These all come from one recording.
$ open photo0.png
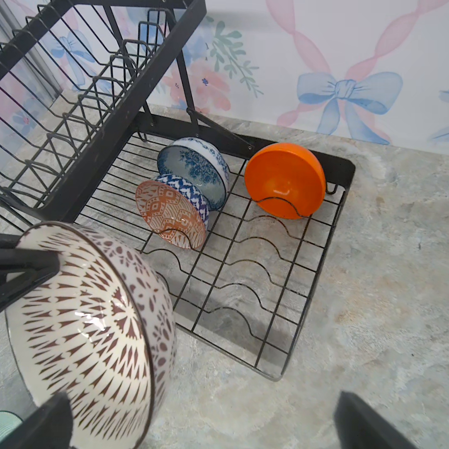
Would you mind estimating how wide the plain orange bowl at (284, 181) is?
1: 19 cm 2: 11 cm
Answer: 2
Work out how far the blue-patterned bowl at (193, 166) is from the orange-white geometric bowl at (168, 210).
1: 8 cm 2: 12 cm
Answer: 1
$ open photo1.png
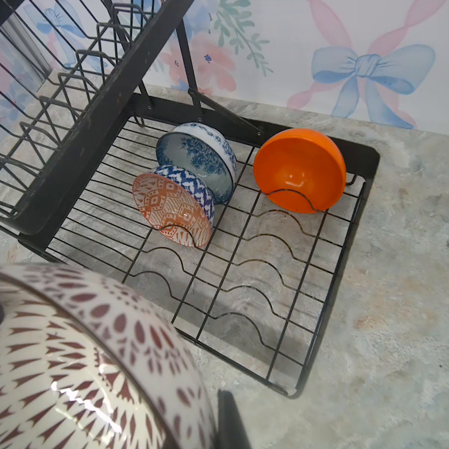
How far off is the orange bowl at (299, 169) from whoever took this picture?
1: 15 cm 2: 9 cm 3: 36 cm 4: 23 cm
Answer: 3
